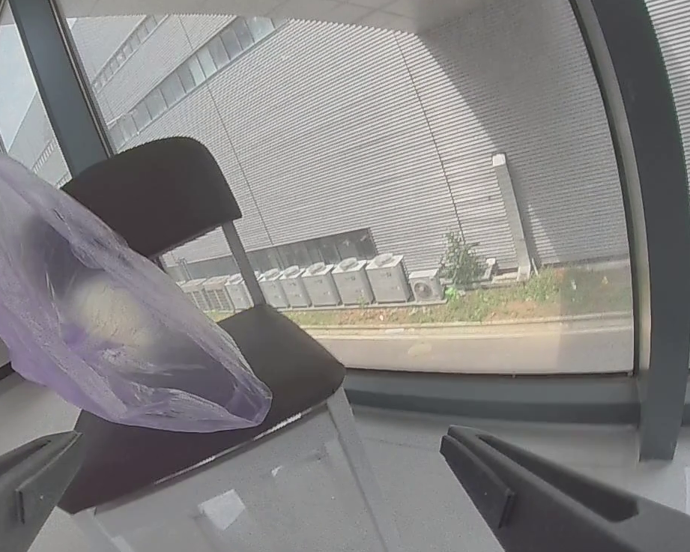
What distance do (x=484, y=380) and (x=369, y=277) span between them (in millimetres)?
351

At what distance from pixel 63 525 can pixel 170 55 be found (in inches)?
54.40

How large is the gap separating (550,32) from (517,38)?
5.4 centimetres

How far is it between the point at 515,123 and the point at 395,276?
1.351 feet

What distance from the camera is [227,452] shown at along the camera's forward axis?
389 mm

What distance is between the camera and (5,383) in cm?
205.1

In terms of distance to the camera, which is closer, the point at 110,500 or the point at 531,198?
the point at 110,500

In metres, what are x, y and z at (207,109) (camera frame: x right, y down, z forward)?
(-0.352, -0.442, 0.928)

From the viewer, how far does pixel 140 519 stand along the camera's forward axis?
1.204 feet

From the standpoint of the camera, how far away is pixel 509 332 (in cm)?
81.5

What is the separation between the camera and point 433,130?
0.70m

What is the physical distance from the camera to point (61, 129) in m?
1.05

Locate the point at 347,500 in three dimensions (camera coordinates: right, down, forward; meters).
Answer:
(0.021, 0.460, 0.754)

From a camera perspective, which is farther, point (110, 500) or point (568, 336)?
point (568, 336)

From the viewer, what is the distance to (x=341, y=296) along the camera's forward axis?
1.00 m

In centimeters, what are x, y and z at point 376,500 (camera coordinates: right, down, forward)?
(5.3, 30.5, 50.2)

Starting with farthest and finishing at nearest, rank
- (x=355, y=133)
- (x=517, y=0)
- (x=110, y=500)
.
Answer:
1. (x=355, y=133)
2. (x=517, y=0)
3. (x=110, y=500)

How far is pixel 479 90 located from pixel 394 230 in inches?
13.10

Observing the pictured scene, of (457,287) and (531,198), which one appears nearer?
(531,198)

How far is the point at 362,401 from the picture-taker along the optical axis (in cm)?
100.4

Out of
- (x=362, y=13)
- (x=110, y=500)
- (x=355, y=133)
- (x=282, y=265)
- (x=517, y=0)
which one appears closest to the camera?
(x=110, y=500)

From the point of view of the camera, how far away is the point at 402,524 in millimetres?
666

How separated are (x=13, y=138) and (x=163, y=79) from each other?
1.59 m
